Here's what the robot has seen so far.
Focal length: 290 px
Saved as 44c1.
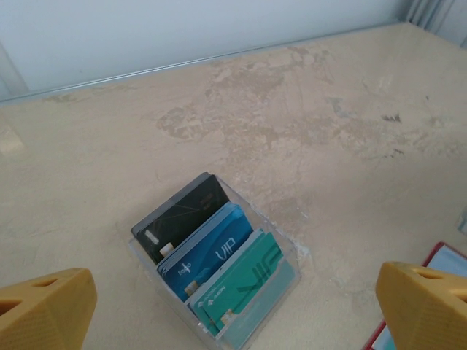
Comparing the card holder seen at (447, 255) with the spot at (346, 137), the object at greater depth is the spot at (346, 137).
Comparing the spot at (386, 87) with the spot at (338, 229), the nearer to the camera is the spot at (338, 229).
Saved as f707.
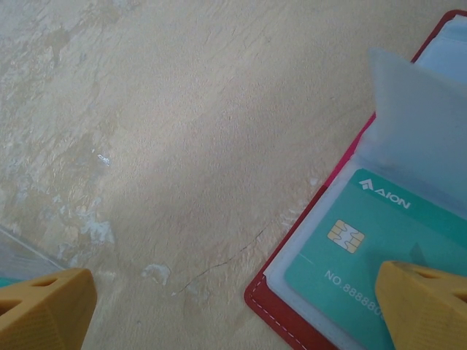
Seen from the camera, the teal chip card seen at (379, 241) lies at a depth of 4.0 in.
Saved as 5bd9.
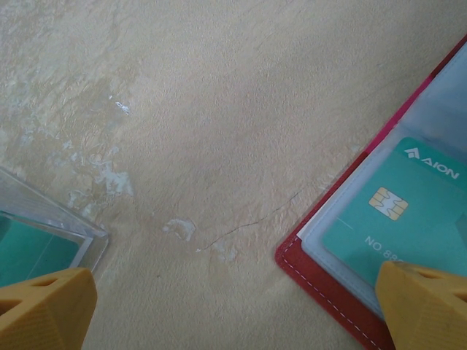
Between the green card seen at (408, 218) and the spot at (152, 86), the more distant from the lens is the spot at (152, 86).
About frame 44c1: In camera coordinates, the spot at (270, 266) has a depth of 10.0 in.
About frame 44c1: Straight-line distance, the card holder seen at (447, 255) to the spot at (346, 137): 7.5 in.
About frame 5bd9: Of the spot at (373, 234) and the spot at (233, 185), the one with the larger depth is the spot at (233, 185).
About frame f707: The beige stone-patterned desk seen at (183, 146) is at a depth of 6.1 in.
